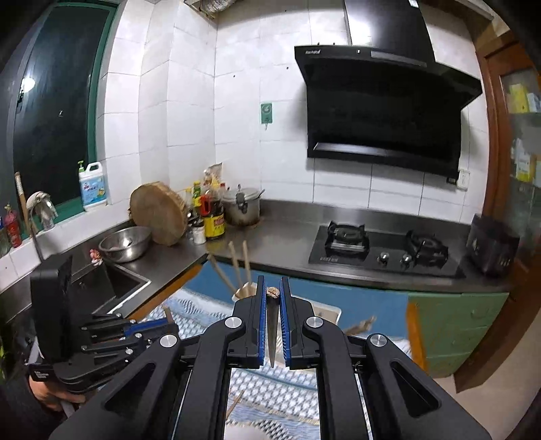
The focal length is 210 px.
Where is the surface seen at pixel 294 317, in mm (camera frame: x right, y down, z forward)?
(11, 38, 84)

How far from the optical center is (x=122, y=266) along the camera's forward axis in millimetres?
748

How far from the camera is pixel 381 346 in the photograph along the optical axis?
0.190 feet

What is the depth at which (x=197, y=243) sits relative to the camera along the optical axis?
972mm

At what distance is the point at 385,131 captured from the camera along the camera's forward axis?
0.850m

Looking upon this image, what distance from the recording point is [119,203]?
915 mm

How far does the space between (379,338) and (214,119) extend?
4.742ft

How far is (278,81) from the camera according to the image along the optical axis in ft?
3.275

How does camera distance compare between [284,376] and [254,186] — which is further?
[254,186]

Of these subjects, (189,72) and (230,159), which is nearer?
(189,72)

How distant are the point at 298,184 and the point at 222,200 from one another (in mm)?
450

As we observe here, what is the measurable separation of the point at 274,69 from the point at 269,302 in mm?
1322

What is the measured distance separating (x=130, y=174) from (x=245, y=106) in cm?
79.6

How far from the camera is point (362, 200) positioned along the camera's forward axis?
1100 millimetres

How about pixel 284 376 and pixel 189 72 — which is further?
pixel 189 72

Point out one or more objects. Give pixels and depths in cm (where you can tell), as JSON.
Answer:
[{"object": "gas hob", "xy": [382, 254], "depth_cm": 78.1}, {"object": "round wooden board", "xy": [159, 213], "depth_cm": 87.6}, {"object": "sink", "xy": [115, 281], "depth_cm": 64.5}, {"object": "steel counter", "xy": [287, 234], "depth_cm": 108.3}, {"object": "steel bowl", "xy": [125, 242]}]

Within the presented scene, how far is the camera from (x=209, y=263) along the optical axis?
0.737 metres

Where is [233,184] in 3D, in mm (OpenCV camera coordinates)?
(-237, -304, 1335)
